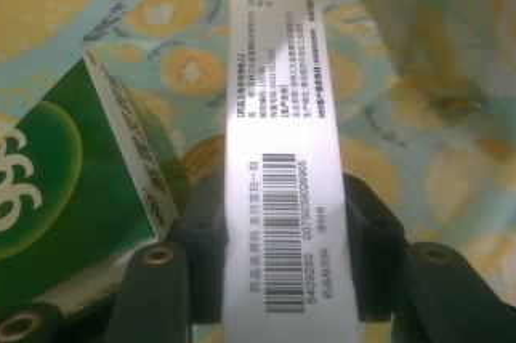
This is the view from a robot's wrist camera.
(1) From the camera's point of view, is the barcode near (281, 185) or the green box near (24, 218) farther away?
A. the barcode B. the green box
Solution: B.
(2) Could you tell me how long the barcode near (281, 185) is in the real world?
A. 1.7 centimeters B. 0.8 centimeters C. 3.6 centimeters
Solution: C.
